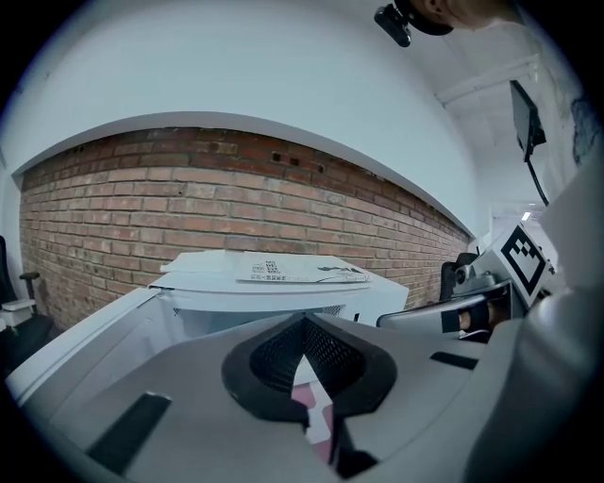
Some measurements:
From this vantage point, how far off is the point at (266, 230)?
About 53.0 centimetres
From this vantage point, how far off is the point at (400, 213)?
About 77.8 centimetres
From this vantage point, how far off is the point at (427, 286)?
About 104.0 centimetres
From this vantage point, how far off is the point at (217, 309)?
About 16.3 centimetres
From this vantage point, how far off is the point at (214, 317)?
About 34.8 centimetres
From this vantage point, how far off is the point at (222, 252)?
About 32.6 centimetres
how far apart the point at (400, 213) and the point at (214, 317)
About 105.1 centimetres
